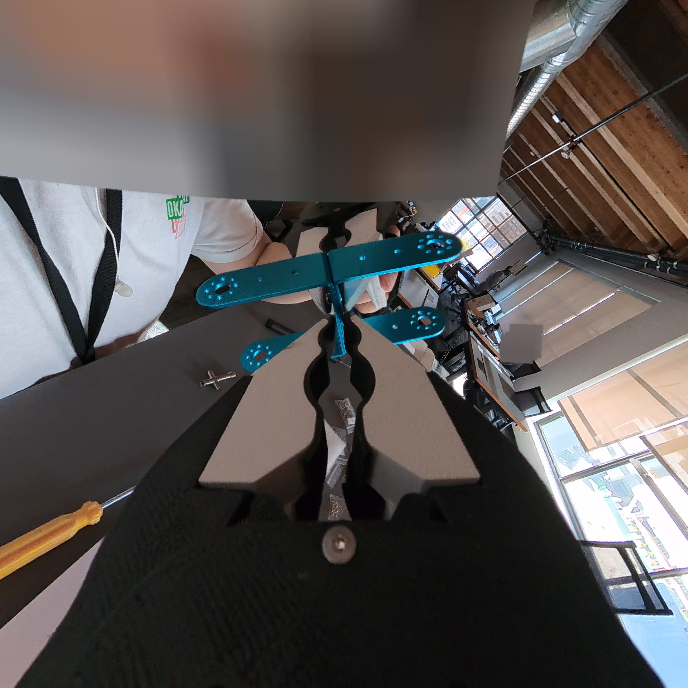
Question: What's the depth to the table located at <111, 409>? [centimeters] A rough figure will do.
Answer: Maybe 28 cm.

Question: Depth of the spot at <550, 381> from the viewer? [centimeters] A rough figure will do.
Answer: 491 cm, roughly.

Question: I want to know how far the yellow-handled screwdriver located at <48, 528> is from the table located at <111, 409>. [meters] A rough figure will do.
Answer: approx 0.10 m

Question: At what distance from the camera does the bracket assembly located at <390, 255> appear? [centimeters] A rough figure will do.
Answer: I'd say 14 cm.

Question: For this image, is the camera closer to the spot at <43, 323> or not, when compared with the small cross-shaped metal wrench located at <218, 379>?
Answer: Yes.

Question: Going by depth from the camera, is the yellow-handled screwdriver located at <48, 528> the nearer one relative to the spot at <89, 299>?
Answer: Yes.

